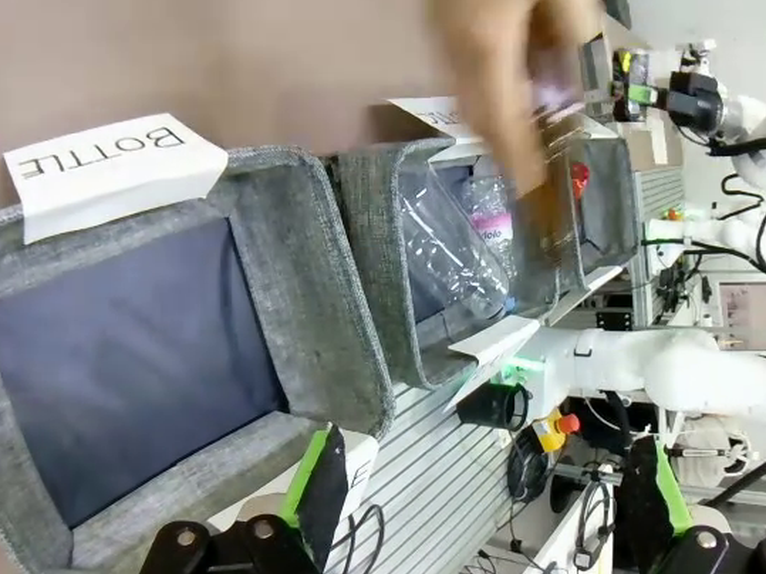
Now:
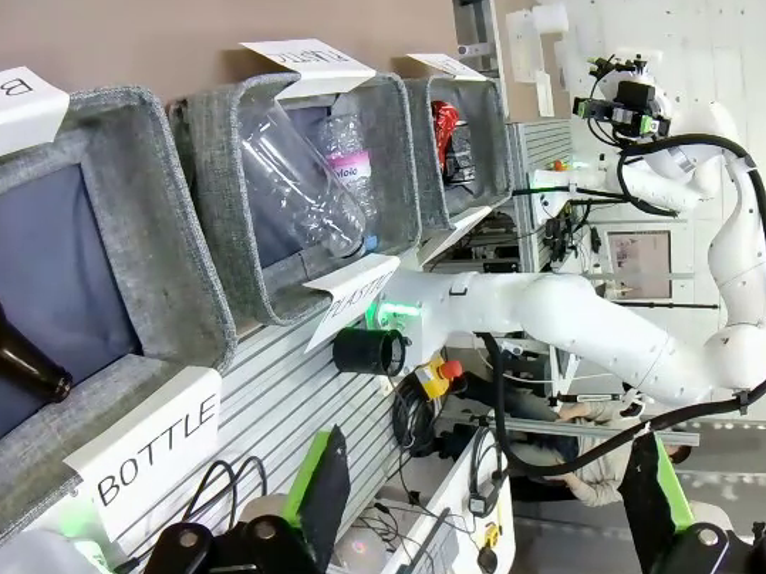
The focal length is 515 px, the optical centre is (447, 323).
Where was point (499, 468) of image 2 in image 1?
[605, 523]
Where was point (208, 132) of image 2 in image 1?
[365, 196]
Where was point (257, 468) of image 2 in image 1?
[377, 515]
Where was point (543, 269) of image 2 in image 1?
[657, 320]
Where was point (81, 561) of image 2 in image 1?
out of view
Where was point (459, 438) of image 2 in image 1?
[569, 491]
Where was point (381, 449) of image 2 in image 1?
[494, 500]
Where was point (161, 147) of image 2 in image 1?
[323, 211]
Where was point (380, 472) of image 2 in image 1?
[490, 522]
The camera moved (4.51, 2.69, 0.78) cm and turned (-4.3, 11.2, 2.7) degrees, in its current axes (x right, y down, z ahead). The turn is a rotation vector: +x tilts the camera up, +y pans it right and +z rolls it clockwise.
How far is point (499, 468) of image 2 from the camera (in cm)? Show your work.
Same point in image 1: (605, 523)
Lens distortion: too large to triangulate
Estimated depth ≈ 130.1 cm
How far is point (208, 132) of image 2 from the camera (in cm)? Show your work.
Same point in image 1: (365, 196)
Lens distortion: too large to triangulate
Estimated depth ≈ 37.7 cm
